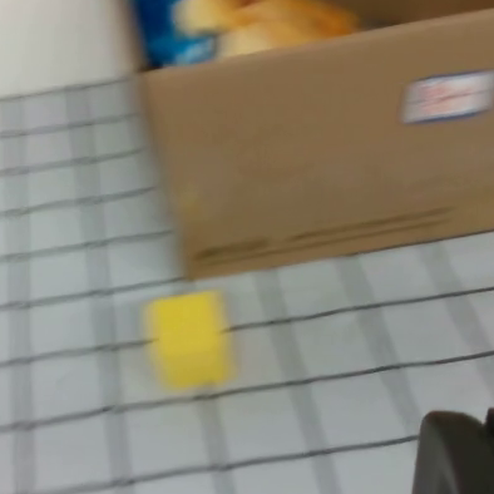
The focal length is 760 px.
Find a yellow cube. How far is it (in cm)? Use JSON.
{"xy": [189, 346], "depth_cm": 38.0}
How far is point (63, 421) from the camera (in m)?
0.400
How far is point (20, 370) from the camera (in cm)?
42.3
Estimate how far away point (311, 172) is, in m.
0.383
